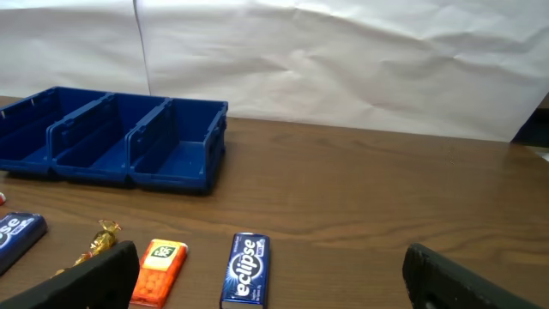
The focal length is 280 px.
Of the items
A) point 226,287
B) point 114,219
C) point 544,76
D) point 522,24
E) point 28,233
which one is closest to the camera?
point 226,287

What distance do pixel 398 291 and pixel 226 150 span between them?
1.094 ft

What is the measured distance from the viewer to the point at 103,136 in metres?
0.443

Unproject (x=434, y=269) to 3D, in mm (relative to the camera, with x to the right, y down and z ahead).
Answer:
(47, 33, 81)

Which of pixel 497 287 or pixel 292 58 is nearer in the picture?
pixel 497 287

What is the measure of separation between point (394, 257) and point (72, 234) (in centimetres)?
36.1

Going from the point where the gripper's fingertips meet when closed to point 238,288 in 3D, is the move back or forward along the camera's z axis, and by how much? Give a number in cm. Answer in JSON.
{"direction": "forward", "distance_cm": 14.7}

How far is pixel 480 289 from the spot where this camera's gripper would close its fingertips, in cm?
5.9

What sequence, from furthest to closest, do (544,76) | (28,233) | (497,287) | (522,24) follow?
(544,76) > (522,24) > (28,233) > (497,287)

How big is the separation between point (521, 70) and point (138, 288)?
2.373ft

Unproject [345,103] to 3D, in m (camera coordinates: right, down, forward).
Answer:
(0.153, -0.113, 0.591)

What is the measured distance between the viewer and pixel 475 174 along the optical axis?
1.619 feet

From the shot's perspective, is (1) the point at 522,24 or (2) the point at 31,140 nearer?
(2) the point at 31,140

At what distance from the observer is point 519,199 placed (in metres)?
0.437

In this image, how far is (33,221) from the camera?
11.47 inches

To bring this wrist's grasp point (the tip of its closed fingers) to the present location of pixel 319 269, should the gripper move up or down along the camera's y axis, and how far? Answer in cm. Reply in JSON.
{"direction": "down", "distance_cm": 8.8}

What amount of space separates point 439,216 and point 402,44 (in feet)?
1.067

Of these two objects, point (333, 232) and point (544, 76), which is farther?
point (544, 76)

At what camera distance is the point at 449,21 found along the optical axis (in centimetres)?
50.0

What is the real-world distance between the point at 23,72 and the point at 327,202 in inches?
27.14

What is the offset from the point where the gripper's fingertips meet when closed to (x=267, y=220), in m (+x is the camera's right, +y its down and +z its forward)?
(-0.007, 0.049, 0.255)

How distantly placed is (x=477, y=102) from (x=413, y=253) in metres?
0.629

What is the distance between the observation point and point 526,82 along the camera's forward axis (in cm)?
54.9

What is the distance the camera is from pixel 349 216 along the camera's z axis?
37.1 centimetres

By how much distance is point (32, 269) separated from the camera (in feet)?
0.885

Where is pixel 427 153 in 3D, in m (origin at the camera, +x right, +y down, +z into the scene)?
(0.305, -0.008, 0.551)

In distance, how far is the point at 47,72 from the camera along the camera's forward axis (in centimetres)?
59.5
